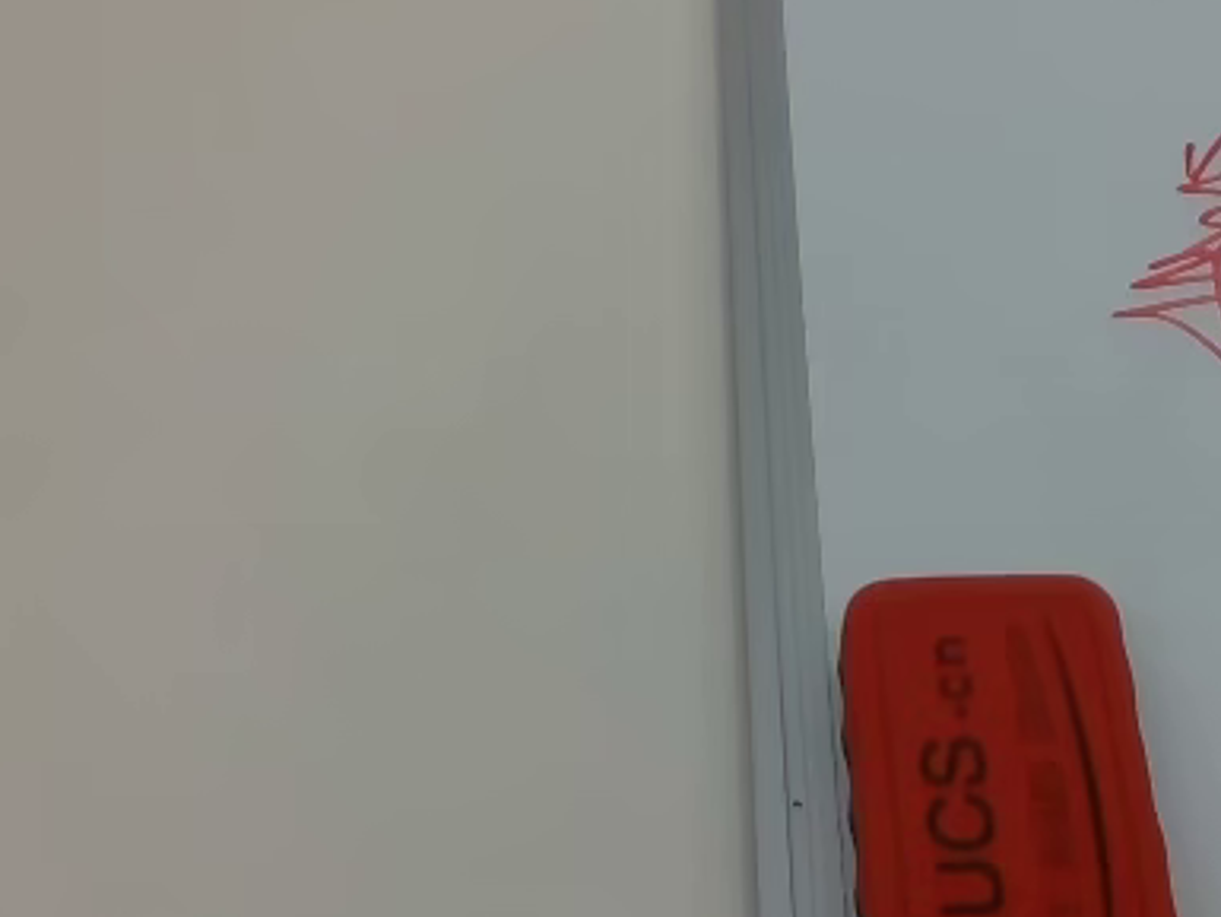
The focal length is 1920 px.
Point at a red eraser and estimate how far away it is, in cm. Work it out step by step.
Position in the image: (1016, 912)
Edges: (861, 865), (1162, 839)
Size in the image = sqrt((1162 - 861)^2 + (865 - 839)^2) = 302 px
Real size ≈ 5.8 cm
Distance = focal length * real size / size in the image = 1920 * 5.8 / 302 = 36.9 cm
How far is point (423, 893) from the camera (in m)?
0.38
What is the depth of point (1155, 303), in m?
0.49
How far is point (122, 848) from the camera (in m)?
0.38
